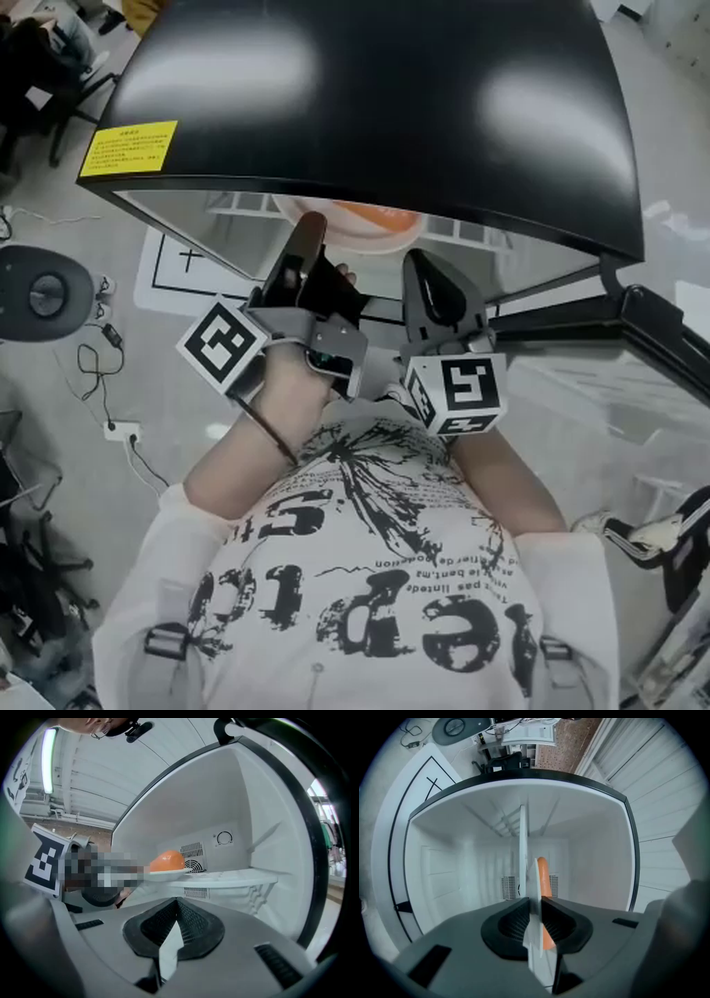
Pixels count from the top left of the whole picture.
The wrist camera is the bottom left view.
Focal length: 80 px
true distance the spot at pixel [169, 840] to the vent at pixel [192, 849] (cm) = 11.2
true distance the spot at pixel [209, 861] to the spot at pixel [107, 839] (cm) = 296.7
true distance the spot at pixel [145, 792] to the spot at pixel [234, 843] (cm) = 25.0
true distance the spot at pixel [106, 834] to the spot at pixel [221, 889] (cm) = 307.8
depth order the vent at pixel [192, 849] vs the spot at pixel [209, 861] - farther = vent at pixel [192, 849]
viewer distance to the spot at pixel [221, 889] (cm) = 22.1
